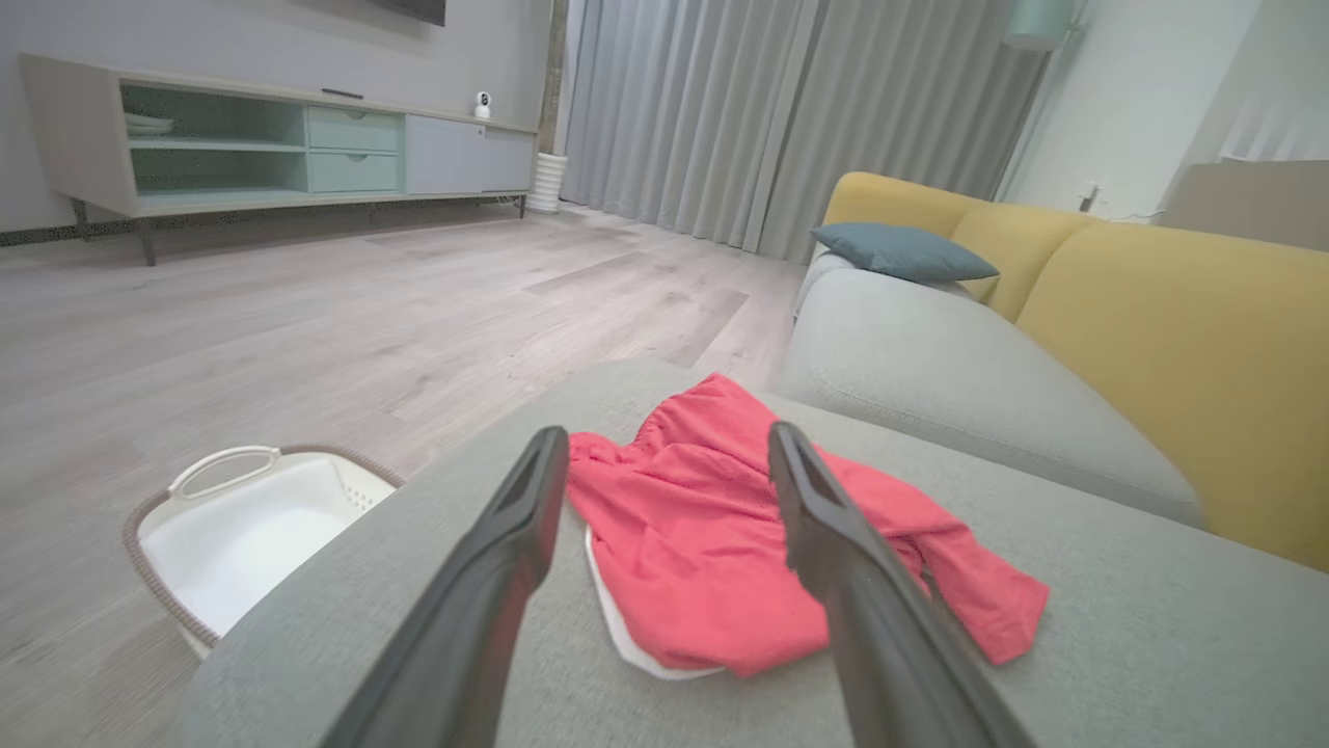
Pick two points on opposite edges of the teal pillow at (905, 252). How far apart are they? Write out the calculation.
True span ≈ 63.9 cm
Edge pixels: (813, 229), (996, 275)
Span in the image = √((996 - 813)² + (275 - 229)²) = 189 px
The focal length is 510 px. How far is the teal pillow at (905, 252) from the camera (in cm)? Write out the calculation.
Depth = focal length × true span / span in the image = 510 × 63.9 / 189 = 172.4 cm
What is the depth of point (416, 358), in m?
1.231
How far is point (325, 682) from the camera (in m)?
0.210
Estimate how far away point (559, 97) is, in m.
3.322
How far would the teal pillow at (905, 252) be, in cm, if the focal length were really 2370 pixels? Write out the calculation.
Depth = focal length × true span / span in the image = 2370 × 63.9 / 189 = 801.3 cm
